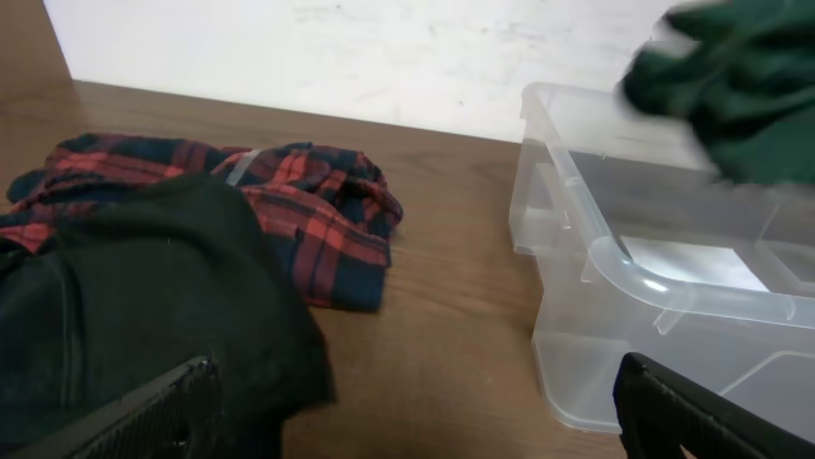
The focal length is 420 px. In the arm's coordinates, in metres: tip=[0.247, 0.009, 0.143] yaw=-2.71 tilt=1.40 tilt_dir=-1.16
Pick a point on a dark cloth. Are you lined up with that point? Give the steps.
Dark cloth: at (312, 186)
Going straight down, the gripper lands: below the picture
Offset right in the picture ≈ -0.069 m
Offset up in the picture ≈ 0.233 m
Picture right, in the arm's axes = (cos(yaw), sin(yaw)) = (cos(-2.71), sin(-2.71)) = (-0.908, -0.418)
Picture up, in the arm's axes = (-sin(yaw), cos(yaw)) = (0.418, -0.908)
Move = offset right × picture right + offset up × picture up = -0.069 × (-0.908, -0.418) + 0.233 × (0.418, -0.908) = (0.160, -0.183) m
New position = tip + move = (0.247, 0.009) + (0.160, -0.183) = (0.407, -0.174) m
Distance to move = √(0.160² + (-0.183)²) = 0.243 m
Lined up (within 0.02 m)? 0.243 ≥ 0.02, so no
